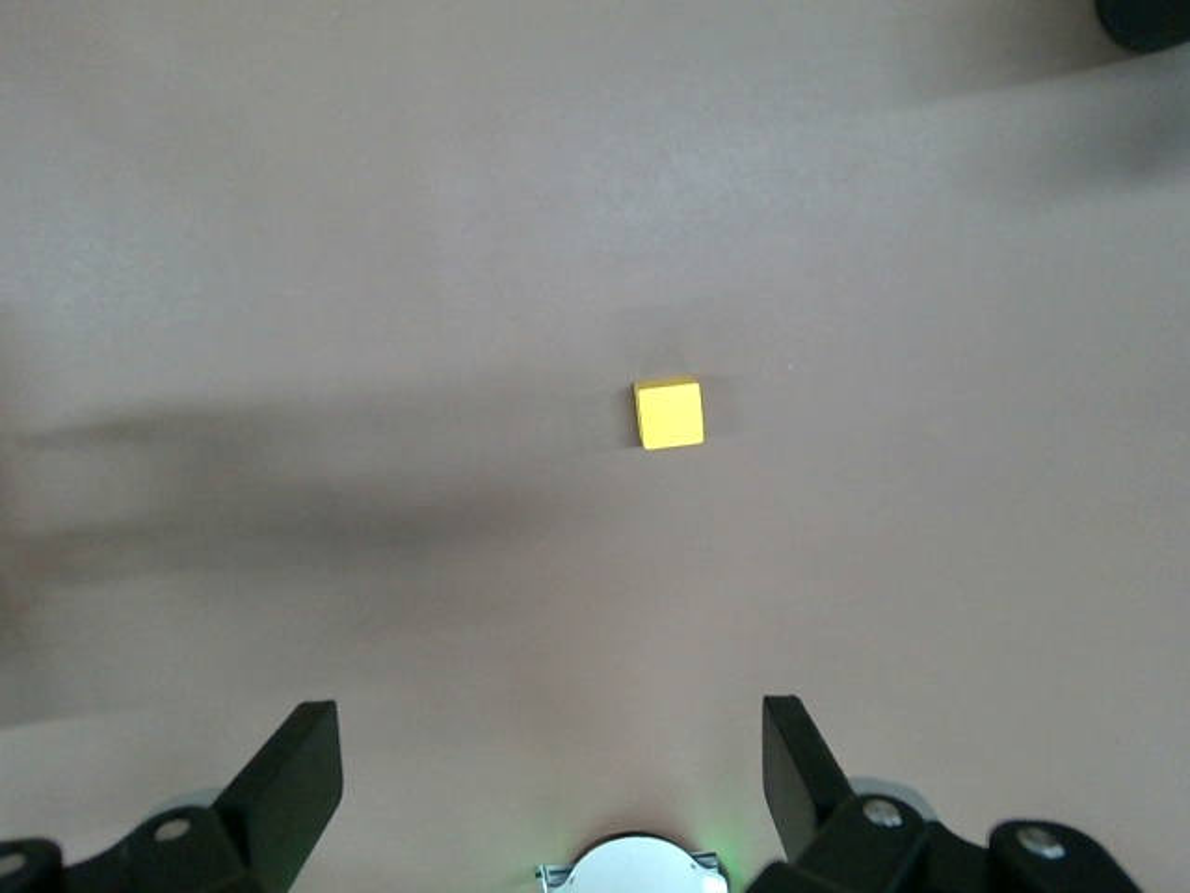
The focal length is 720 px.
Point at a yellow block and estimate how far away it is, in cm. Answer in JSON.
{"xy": [670, 415], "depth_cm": 58.0}
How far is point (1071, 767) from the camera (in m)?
0.721
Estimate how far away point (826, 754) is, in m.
0.124
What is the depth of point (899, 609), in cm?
67.5
